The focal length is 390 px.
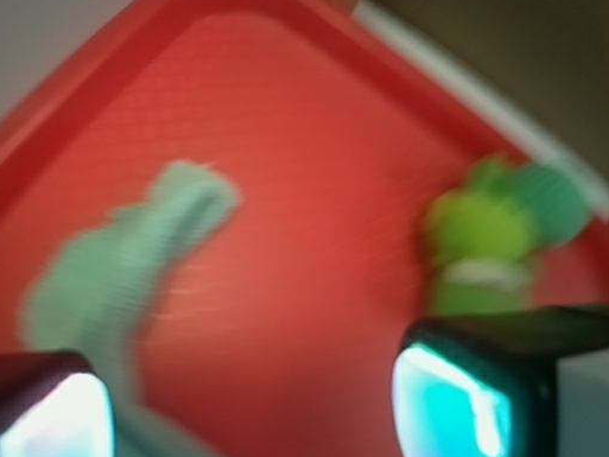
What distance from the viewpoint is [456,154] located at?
199 mm

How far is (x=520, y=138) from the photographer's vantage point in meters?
0.23

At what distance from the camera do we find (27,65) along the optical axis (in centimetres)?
12.7

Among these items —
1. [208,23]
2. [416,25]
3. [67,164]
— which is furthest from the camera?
[416,25]

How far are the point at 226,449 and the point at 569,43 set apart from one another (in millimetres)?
243

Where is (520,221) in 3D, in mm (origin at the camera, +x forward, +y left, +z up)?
(164, -87, 3)

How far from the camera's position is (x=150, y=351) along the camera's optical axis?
12.8cm

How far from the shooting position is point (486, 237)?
0.515 feet

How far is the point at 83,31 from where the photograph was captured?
0.460ft

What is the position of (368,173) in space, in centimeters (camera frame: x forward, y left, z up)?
(17.8, -2.9, 2.4)

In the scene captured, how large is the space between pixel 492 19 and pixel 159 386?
0.23 meters

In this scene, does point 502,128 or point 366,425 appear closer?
point 366,425

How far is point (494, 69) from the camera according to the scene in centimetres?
22.5

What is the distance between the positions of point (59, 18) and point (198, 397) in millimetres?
146

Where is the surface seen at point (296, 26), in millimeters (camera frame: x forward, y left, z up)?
(184, 3, 95)

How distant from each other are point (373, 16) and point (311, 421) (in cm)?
20.2

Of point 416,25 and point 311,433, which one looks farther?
point 416,25

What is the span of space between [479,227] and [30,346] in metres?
0.17

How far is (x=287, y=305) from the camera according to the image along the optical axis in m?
0.15

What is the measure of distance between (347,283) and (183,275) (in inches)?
2.58

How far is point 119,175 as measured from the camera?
0.14 meters

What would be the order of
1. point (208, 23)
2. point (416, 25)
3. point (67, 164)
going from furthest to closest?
point (416, 25) > point (208, 23) > point (67, 164)

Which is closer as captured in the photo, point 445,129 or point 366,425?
point 366,425
